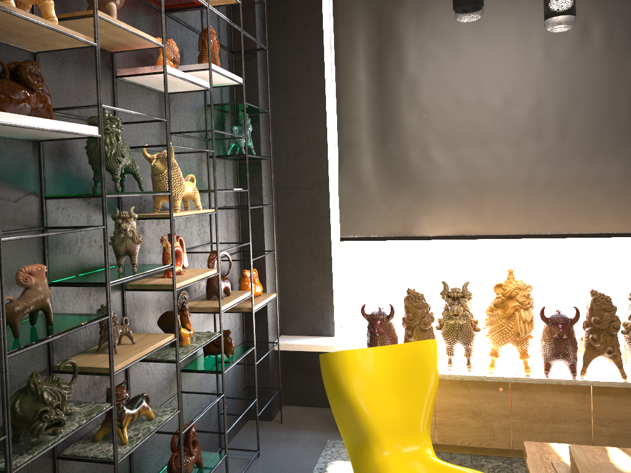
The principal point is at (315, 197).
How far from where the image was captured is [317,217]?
4.22 m

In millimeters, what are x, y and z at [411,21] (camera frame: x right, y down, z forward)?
(702, -1283, 3990)

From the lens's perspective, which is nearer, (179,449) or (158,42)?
(158,42)

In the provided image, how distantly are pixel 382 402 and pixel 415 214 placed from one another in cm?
160

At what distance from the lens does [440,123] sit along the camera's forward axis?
3974mm

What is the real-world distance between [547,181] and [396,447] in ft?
7.00

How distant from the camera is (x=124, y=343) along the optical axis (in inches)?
93.6

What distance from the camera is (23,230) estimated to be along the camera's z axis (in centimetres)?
198

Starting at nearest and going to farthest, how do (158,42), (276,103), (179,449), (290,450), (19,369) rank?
(19,369), (158,42), (179,449), (290,450), (276,103)

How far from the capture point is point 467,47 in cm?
392

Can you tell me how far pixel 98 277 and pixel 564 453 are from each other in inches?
96.3

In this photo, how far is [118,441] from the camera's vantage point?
2.21 meters

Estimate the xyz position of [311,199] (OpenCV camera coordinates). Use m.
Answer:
(-0.03, 0.02, 4.23)

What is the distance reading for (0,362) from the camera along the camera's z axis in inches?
60.8

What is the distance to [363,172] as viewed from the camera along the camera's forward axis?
4.12 metres

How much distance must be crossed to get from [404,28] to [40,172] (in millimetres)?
2809

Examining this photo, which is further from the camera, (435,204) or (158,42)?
(435,204)

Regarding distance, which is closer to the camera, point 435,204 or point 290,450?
point 290,450

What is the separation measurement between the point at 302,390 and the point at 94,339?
229 cm

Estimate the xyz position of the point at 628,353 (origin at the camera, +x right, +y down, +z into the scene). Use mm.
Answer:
(1980, 988, 3444)

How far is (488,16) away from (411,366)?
2517 mm

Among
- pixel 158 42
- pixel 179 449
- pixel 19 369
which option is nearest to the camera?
pixel 19 369

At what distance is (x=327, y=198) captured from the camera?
420cm
